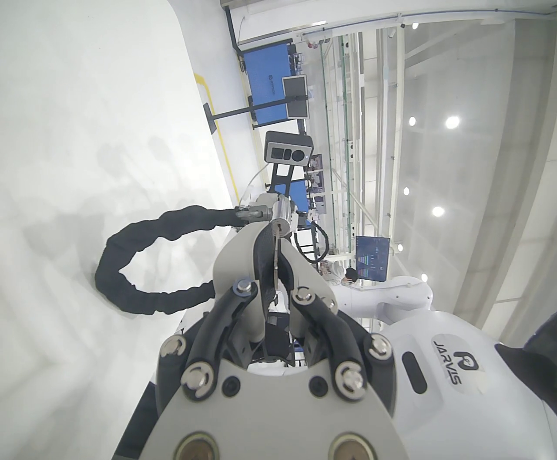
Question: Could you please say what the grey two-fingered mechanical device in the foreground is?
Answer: A robot gripper

Question: Would you say the surface at (58, 256) lies more than 30 centimetres from where the camera is? (yes/no)
Answer: no

Question: Am I right that the surface at (444, 353) is closer to the camera than the surface at (466, 258), or not? (yes/no)
Answer: yes

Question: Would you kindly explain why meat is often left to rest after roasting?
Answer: Resting helps the meat keep more of its juices when it is sliced.

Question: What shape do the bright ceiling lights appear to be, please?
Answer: Round

Question: I'd like the distance from the camera to the spot at pixel (276, 254). Round it. Write numbers in words.
Answer: twelve centimetres

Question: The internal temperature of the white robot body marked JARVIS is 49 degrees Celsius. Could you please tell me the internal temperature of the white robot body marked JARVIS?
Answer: 49 degrees Celsius

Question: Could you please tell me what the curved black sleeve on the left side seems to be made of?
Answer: Black fabric

